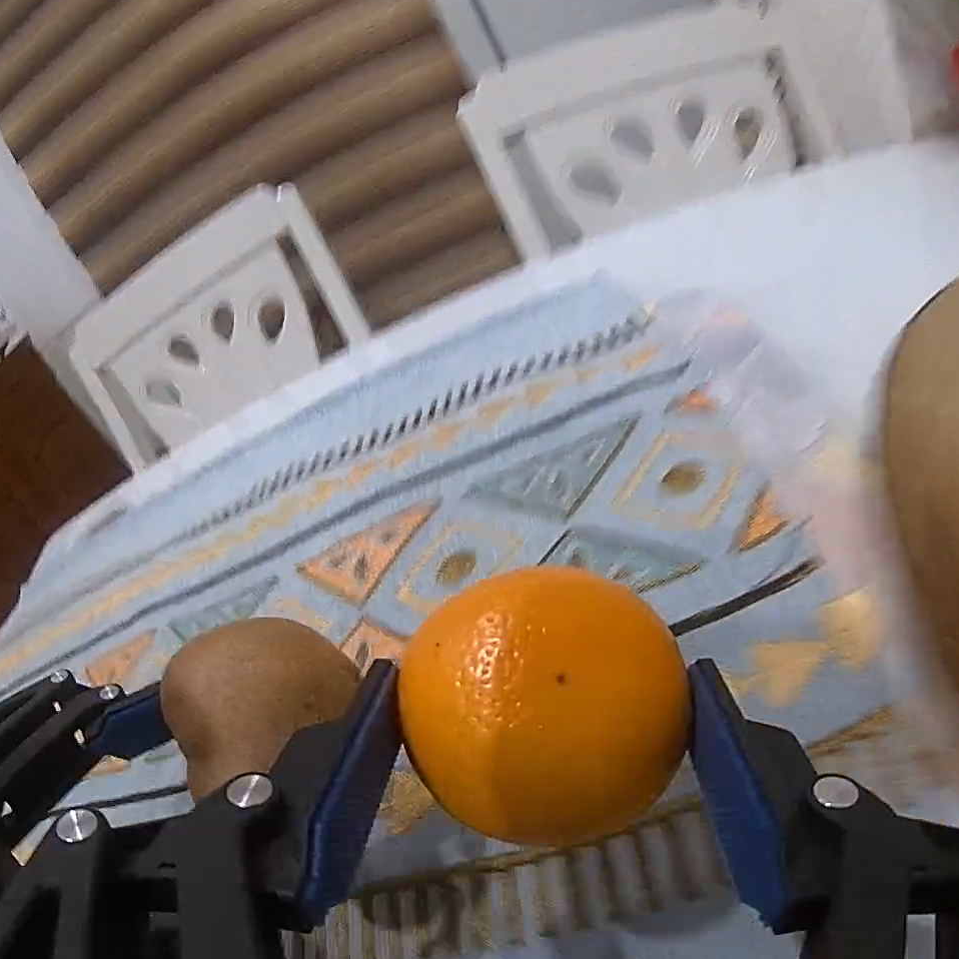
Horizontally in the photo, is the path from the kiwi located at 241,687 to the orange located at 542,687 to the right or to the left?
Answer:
right
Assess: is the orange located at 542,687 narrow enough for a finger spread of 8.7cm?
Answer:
yes
